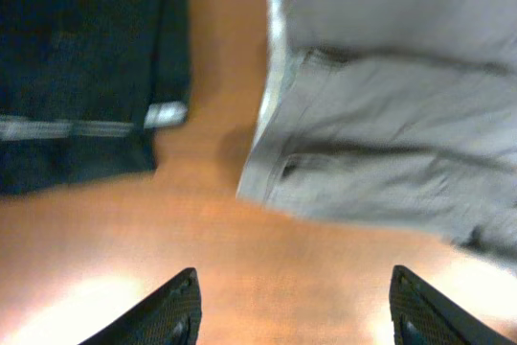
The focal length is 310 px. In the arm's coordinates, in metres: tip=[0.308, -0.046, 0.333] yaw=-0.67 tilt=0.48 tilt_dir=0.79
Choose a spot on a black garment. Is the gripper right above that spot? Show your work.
Black garment: pixel (89, 57)
Where the gripper would land: (283, 203)
Gap right in the picture: about -0.231 m
Gap up in the picture: about 0.176 m
Picture right, in the arm's axes = (cos(yaw), sin(yaw)) = (cos(-0.67), sin(-0.67)) = (0.784, -0.621)
Picture up, in the arm's axes = (-sin(yaw), cos(yaw)) = (0.621, 0.784)
Move = gap right * picture right + gap up * picture up = -0.231 * (0.784, -0.621) + 0.176 * (0.621, 0.784) = (-0.072, 0.281) m
New position = tip + move = (0.308, -0.046) + (-0.072, 0.281) = (0.236, 0.235) m
Length of the move = sqrt((-0.072)^2 + 0.281^2) = 0.290 m
Lined up (within 0.02 m)? 0.290 >= 0.02, so no
